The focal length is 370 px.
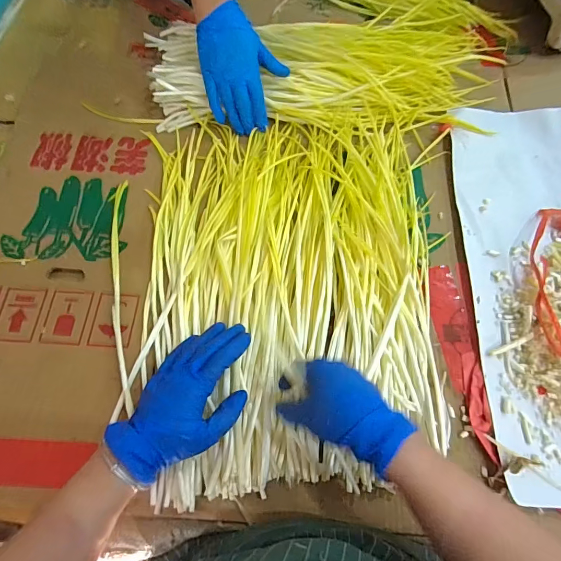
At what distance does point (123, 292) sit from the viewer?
47.9 cm

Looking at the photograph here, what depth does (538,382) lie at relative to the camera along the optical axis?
429 millimetres

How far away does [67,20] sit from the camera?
717 millimetres

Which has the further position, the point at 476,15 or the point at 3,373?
the point at 476,15

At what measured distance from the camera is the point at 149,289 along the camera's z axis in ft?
1.57

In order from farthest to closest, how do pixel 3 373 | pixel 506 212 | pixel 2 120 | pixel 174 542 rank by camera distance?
pixel 2 120 > pixel 506 212 > pixel 3 373 > pixel 174 542

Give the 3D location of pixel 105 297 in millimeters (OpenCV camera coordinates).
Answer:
(-226, 23, 481)

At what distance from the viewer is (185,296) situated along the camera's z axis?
463 mm

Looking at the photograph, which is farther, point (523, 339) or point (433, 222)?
point (433, 222)

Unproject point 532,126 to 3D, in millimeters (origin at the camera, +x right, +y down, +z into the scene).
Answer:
(378, -232, 562)

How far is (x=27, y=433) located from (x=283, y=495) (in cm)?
28.7

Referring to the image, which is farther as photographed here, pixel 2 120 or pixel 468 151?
pixel 2 120

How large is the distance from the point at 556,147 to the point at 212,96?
0.51m

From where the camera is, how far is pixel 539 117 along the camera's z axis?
56.4 centimetres

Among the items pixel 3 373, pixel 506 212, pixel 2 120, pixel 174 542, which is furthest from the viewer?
pixel 2 120

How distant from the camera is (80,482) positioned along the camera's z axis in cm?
32.9

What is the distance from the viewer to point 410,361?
0.43 m

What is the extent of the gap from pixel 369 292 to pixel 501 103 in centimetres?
41.8

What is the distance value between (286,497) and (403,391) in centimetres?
16.9

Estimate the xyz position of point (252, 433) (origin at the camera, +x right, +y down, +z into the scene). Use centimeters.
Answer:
(-3.0, 16.2, 39.4)

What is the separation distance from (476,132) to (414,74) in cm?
12.8

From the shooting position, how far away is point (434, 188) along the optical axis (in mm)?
552

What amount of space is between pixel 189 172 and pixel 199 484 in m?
0.41
